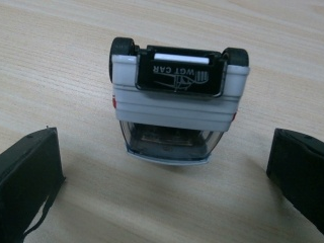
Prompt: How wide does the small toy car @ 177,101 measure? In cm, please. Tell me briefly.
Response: The real-world width of the small toy car @ 177,101 is close to 3.2 centimeters.

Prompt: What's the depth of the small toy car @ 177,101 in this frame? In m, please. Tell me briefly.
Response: The small toy car @ 177,101 has a depth from the camera of 0.056 meters.

